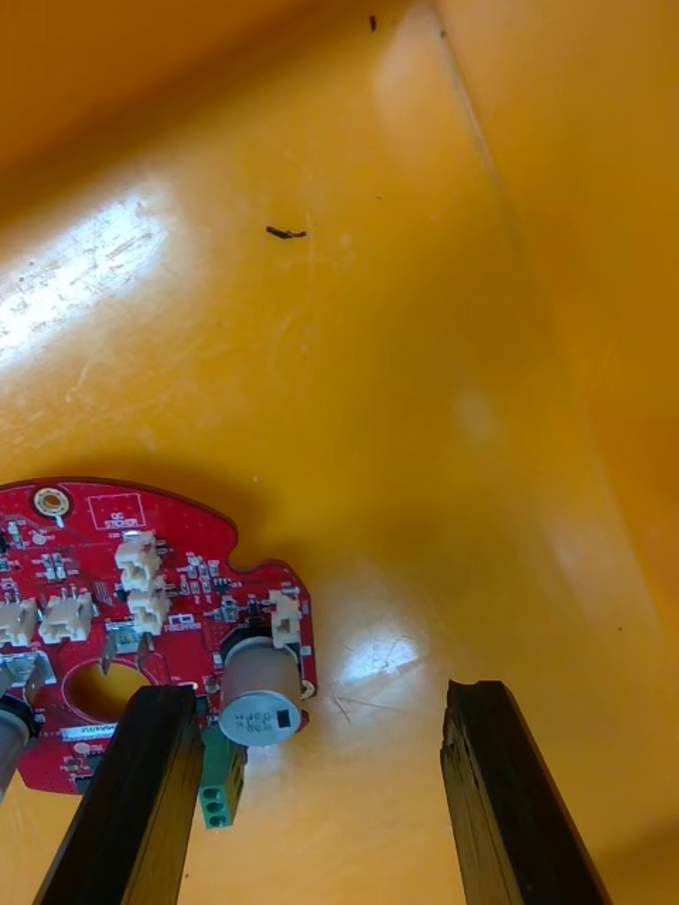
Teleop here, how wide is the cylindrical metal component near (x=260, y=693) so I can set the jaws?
15 mm
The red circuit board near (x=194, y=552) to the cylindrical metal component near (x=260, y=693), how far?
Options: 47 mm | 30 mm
30 mm
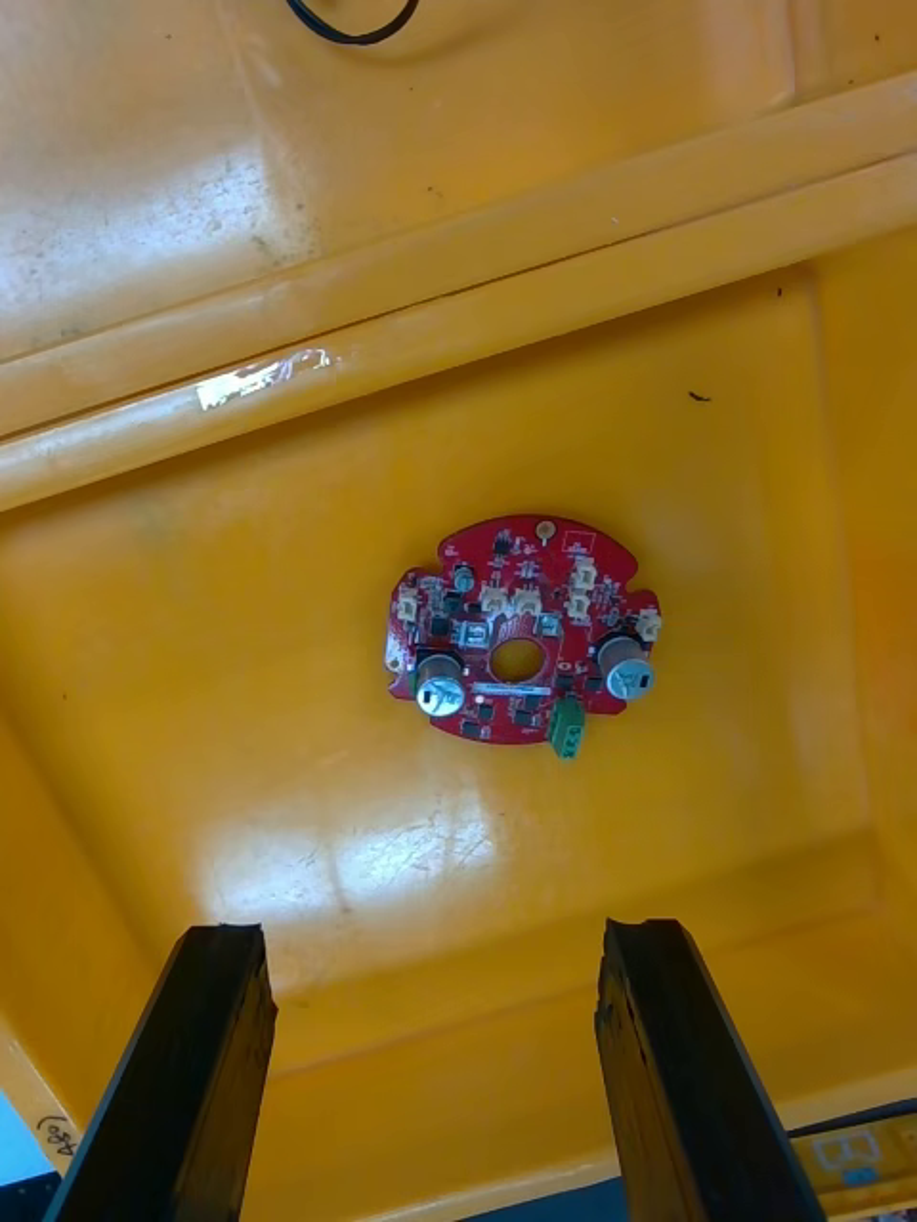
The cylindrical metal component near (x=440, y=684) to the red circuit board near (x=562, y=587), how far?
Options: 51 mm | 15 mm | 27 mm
51 mm
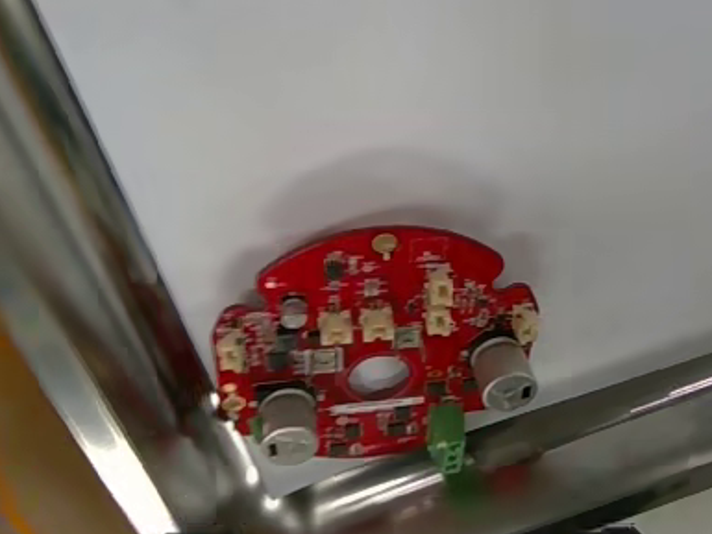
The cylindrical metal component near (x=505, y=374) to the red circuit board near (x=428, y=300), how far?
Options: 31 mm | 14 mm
31 mm
